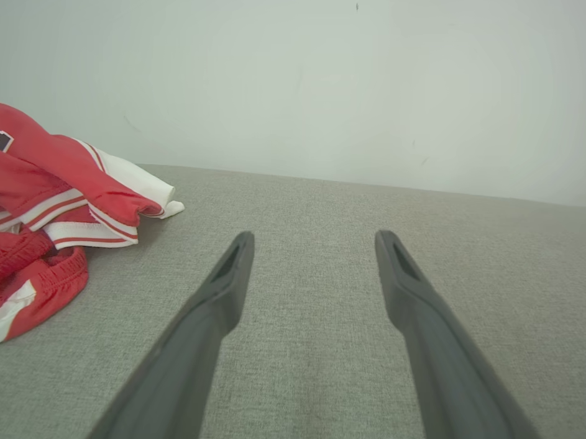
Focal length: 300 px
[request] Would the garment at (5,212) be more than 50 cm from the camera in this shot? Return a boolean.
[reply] false
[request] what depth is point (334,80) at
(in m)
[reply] The camera is 0.560 m from point (334,80).
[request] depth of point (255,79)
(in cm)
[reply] Roughly 56.8 cm from the viewpoint.
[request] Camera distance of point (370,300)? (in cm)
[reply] The depth is 24.5 cm.
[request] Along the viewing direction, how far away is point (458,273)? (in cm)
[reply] The camera is 27.9 cm from point (458,273).
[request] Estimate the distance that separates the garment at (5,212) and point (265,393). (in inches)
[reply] About 9.7 in, straight-line.
